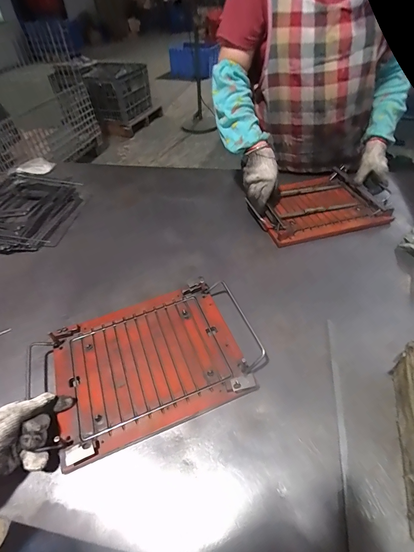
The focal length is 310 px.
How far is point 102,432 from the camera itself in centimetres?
45.3

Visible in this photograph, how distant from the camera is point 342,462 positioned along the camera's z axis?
41.3 cm

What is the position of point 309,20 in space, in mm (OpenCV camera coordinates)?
(222, -555, 667)

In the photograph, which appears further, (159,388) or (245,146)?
(245,146)

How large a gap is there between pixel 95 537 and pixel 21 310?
41.2cm

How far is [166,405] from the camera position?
47.3 centimetres

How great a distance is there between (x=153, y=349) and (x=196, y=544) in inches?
10.72

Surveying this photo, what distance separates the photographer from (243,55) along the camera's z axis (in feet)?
2.43

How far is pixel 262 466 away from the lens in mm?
421

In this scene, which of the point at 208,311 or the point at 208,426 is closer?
the point at 208,426

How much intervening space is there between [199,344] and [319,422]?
8.65 inches

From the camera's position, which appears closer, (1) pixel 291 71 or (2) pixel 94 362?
(2) pixel 94 362

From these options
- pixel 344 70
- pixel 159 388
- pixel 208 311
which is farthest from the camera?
pixel 344 70

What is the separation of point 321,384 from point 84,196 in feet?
2.68

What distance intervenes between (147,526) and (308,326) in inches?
15.09

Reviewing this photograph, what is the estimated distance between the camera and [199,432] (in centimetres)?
45.7

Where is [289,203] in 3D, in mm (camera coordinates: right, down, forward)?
(225, -197, 836)

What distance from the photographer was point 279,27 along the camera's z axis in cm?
69.2

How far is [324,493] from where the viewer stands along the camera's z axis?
39.2 centimetres

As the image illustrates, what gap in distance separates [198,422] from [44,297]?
1.266 feet

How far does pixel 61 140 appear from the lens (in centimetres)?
224.7

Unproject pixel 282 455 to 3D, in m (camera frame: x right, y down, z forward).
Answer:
(0.105, 0.250, 0.428)

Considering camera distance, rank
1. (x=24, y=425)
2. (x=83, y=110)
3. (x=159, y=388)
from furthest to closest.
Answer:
(x=83, y=110), (x=159, y=388), (x=24, y=425)
